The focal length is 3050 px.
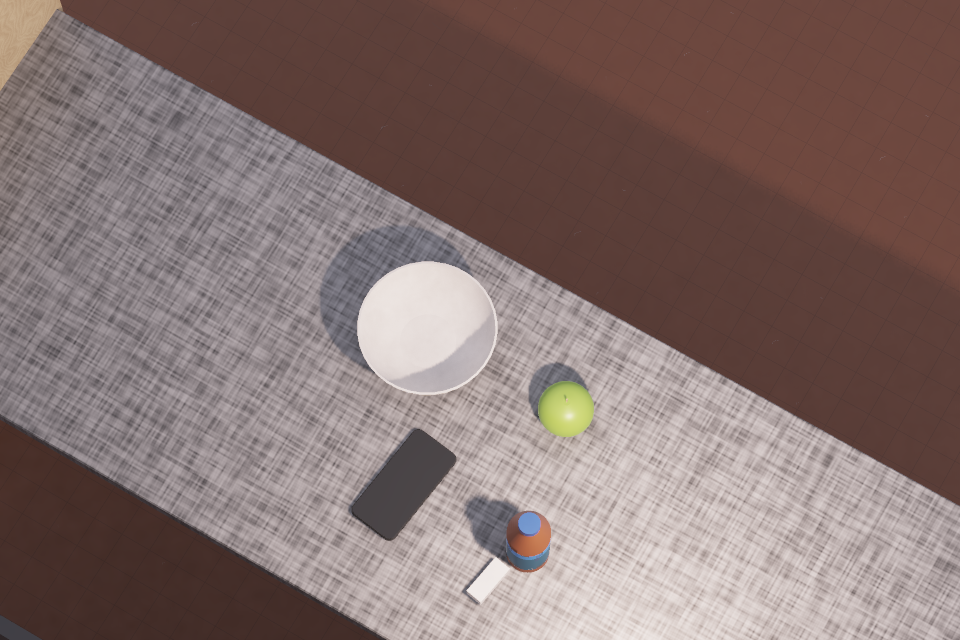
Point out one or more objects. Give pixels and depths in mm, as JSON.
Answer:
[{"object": "block", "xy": [488, 580], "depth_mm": 4189}, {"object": "bowl", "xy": [427, 328], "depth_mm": 4317}]

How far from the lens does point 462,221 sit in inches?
201.76

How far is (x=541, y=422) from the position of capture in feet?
13.920

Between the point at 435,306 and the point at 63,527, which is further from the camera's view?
the point at 63,527

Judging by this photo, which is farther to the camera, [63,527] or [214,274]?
[63,527]

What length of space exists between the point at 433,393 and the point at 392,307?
161mm

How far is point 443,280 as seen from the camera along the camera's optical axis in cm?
430.8

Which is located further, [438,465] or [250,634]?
[250,634]

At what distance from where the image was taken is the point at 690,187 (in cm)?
514.4

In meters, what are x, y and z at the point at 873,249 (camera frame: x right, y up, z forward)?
(0.660, 0.118, 5.109)

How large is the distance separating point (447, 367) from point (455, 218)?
0.863m

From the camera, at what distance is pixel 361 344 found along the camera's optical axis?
424.7 cm

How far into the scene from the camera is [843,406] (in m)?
5.022

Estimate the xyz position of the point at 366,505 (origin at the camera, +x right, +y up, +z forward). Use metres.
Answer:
(-0.158, -0.258, 4.231)

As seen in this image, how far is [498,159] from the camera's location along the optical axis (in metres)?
5.160

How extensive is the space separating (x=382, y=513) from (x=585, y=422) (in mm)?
309

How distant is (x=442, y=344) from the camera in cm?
431.0
